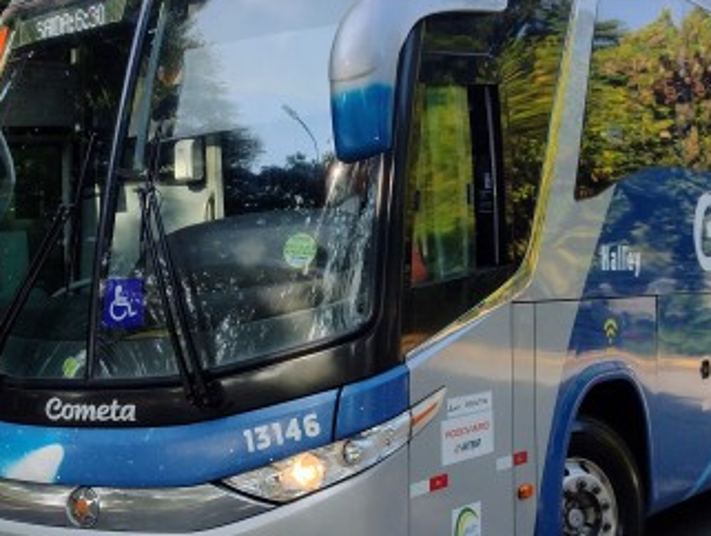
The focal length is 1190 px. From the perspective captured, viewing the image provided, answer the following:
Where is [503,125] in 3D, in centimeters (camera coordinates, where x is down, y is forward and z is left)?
(-61, 505, -63)

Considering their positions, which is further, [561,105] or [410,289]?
[561,105]

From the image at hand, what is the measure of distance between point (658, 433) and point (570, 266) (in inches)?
51.7

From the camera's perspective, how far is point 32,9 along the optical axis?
5598mm

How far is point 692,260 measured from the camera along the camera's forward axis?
6.67 metres

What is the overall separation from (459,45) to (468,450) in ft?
5.39

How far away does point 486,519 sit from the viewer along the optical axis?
4786 mm

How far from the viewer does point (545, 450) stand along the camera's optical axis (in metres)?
5.18

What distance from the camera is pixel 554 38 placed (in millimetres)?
5459

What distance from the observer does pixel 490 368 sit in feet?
16.0

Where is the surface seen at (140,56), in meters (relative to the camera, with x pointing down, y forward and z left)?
(-0.86, 4.93, 0.87)

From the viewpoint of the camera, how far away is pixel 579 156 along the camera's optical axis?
556cm

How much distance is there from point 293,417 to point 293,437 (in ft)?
0.23

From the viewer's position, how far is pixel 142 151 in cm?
476

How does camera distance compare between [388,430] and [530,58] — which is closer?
[388,430]

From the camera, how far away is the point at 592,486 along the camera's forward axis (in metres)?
5.68

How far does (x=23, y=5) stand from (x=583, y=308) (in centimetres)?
298

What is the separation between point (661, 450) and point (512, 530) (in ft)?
5.40

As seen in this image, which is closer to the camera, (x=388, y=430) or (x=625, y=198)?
(x=388, y=430)

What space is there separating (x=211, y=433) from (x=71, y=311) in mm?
847

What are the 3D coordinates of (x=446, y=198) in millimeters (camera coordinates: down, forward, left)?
(-280, 4765, -366)
